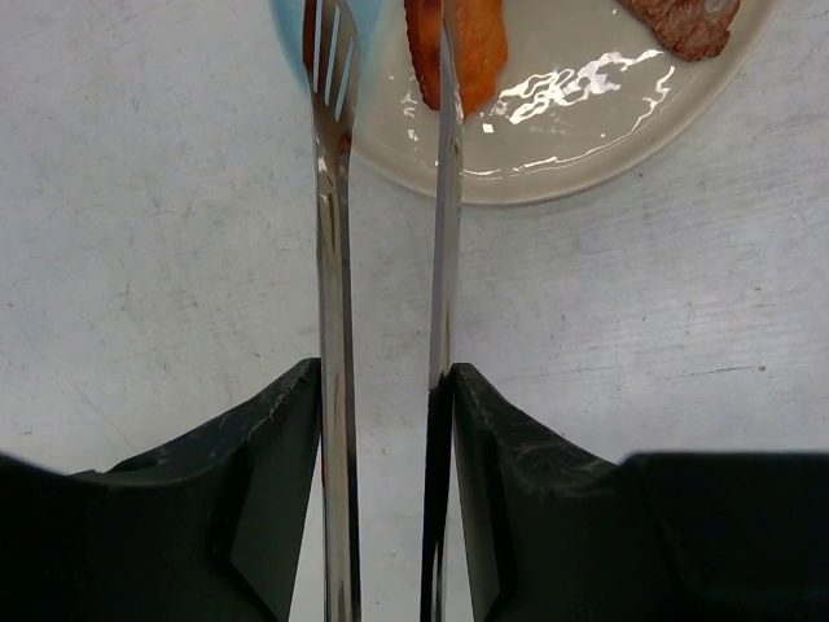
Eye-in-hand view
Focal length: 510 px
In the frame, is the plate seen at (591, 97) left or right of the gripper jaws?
right
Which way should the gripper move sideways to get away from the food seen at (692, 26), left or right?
left
